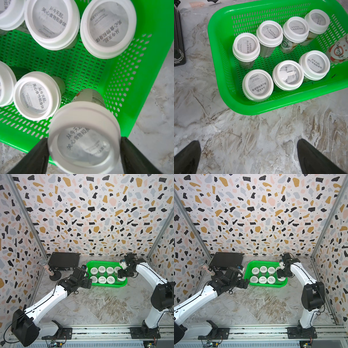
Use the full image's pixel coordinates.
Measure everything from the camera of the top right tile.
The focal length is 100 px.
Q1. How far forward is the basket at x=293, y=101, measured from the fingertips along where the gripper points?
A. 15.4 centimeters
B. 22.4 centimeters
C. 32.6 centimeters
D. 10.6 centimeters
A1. D

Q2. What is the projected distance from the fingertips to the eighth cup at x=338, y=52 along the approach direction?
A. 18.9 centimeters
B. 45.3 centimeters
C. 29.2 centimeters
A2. A

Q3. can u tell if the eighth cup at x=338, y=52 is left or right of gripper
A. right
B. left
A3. A

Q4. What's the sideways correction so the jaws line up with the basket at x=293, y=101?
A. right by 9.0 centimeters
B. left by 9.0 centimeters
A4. A

